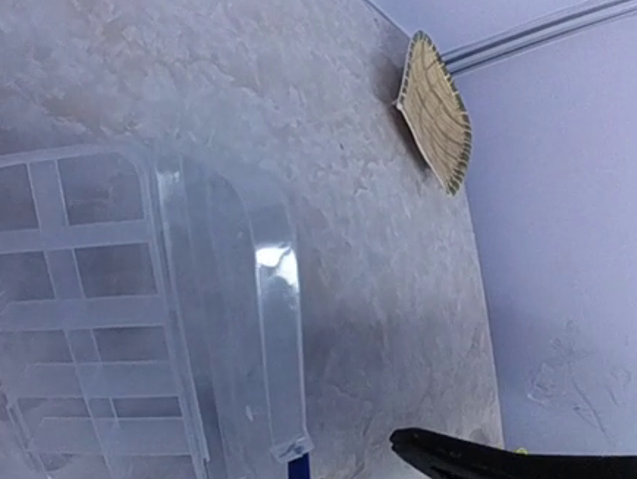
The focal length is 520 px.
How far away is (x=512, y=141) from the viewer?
0.765 m

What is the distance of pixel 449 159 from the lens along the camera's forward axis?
0.608 m

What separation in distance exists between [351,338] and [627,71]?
0.618m

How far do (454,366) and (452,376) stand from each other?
12 mm

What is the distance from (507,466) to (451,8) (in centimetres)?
69.2

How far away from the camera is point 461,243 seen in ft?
2.123

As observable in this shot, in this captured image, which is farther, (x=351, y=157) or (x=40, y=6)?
(x=351, y=157)

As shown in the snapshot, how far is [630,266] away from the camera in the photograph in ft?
2.111

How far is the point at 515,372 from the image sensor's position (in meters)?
0.724

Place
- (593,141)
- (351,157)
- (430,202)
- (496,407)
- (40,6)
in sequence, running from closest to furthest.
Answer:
(40,6), (351,157), (430,202), (496,407), (593,141)

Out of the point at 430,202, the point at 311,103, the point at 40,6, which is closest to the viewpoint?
the point at 40,6

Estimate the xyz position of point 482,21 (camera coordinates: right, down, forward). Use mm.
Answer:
(251, -331, 719)

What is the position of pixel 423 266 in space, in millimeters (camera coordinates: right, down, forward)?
(107, 27, 523)

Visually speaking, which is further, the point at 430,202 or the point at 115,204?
the point at 430,202

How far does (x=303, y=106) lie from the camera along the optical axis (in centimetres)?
39.9

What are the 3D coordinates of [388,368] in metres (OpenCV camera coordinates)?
(0.058, 0.105, 0.416)

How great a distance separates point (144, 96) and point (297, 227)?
0.139 metres

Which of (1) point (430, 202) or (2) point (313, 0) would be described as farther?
(1) point (430, 202)

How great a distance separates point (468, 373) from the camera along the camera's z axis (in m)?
0.570

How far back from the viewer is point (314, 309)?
35.0cm

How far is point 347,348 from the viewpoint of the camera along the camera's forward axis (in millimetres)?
372

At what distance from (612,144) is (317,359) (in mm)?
589

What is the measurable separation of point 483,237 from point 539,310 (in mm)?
143
